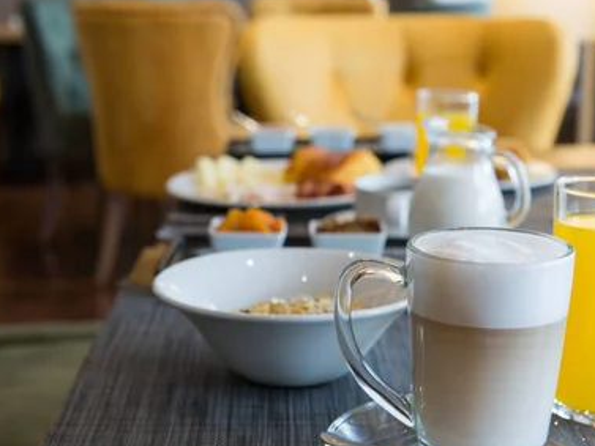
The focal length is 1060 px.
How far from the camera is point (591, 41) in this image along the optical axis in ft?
10.6

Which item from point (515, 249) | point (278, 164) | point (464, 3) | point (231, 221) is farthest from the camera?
point (464, 3)

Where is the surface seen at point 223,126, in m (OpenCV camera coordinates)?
(-0.22, -0.29, 3.21)

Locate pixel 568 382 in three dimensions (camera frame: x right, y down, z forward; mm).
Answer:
(173, 101, 668)

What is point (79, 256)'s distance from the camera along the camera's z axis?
4.02m

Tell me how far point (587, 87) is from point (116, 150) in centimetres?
161

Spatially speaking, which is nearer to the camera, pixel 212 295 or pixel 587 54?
pixel 212 295

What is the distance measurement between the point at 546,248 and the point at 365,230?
478mm

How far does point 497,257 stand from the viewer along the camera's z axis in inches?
21.9

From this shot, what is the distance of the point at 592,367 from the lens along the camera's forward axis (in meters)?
0.66

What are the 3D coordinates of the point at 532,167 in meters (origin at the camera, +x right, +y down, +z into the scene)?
(0.35, -0.08, 1.56)

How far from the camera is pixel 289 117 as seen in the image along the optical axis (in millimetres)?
2508

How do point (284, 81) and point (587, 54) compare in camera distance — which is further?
point (587, 54)

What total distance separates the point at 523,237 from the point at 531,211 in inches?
30.5

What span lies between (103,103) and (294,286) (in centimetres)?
252

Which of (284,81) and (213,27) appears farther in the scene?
(213,27)

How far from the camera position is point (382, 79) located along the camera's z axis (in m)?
2.64

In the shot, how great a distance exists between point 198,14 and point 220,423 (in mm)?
2530

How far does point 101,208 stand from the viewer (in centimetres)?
475

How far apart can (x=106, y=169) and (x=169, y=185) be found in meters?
2.02

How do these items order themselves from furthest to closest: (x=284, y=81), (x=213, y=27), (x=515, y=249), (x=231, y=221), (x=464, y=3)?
(x=464, y=3) > (x=213, y=27) > (x=284, y=81) > (x=231, y=221) > (x=515, y=249)

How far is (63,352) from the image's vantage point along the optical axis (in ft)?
4.80

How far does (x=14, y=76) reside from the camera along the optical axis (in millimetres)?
5682
